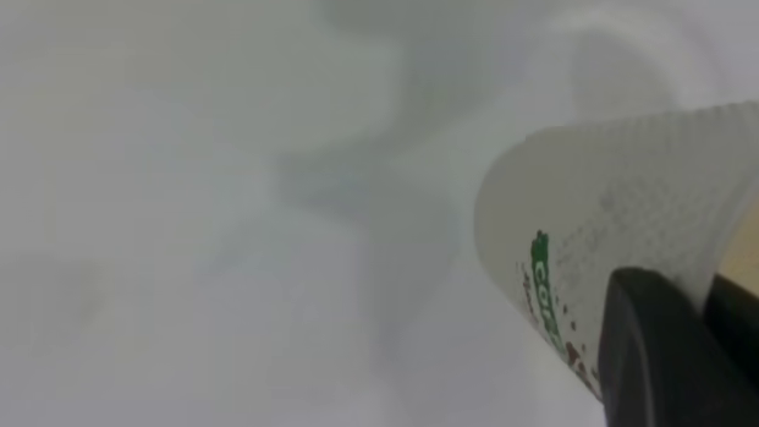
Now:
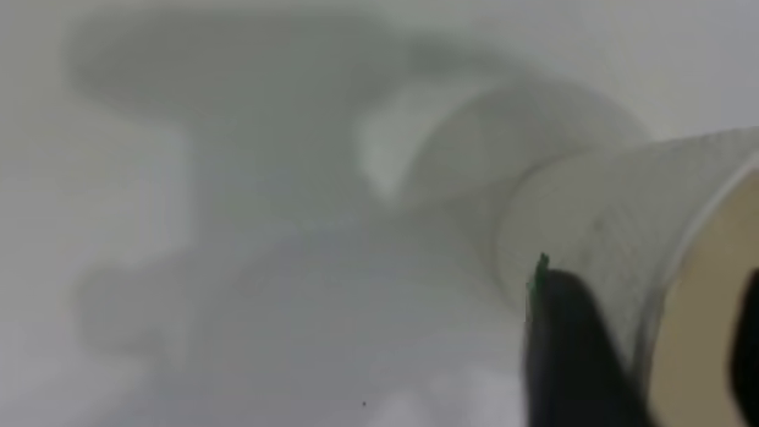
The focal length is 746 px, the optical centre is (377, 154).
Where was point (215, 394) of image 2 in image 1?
[303, 243]
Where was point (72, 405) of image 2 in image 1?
[213, 241]
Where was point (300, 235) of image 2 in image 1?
[361, 140]
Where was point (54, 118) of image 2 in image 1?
[204, 52]
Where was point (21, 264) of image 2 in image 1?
[183, 147]
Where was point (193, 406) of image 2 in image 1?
[288, 250]
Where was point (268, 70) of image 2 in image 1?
[342, 23]
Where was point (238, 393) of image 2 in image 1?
[318, 244]
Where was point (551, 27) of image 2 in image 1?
out of view
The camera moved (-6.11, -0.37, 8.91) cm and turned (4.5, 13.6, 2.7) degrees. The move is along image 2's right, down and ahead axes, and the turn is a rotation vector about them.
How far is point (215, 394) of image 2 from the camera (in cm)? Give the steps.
Same point in image 1: (303, 243)
Lens distortion: small
Corrected for the turn = (303, 243) rotated by (-4.5, -13.6, -2.7) degrees = (120, 318)
Disparity in x = 120 − 215 = -95 px
Pixels from centre = 120 − 377 = -257 px
Depth = (focal length × move right − pixels from centre × move ahead) / disparity = (746 × (-6.11) − (-257) × 8.91) / (-95) = (-4558.06 − (-2289.87)) / (-95) = -2268.19 / (-95) = 23.9 cm
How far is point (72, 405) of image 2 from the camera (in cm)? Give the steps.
Same point in image 1: (213, 241)
Lens distortion: small
Corrected for the turn = (213, 241) rotated by (-4.5, -13.6, -2.7) degrees = (16, 324)
Disparity in y = 324 − 405 = -81 px
Pixels from centre = 324 − 154 = 170 px
Depth = (focal length × move down − pixels from centre × move ahead) / disparity = (746 × (-0.37) − 170 × 8.91) / (-81) = (-276.02 − 1514.7) / (-81) = -1790.72 / (-81) = 22.1 cm
